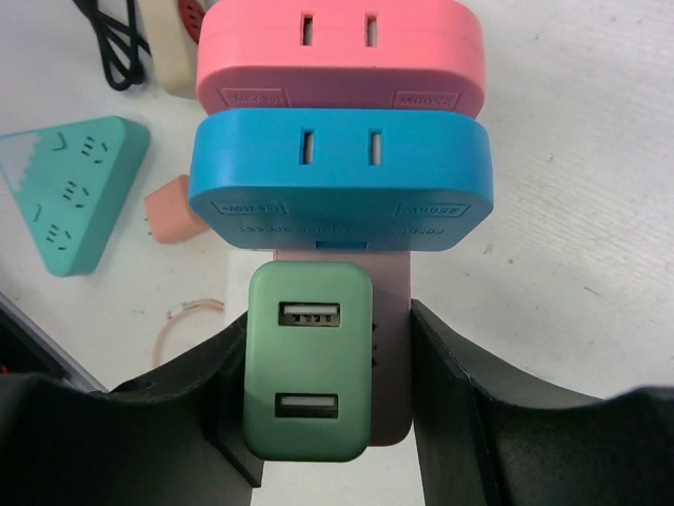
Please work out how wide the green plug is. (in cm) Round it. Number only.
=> 3
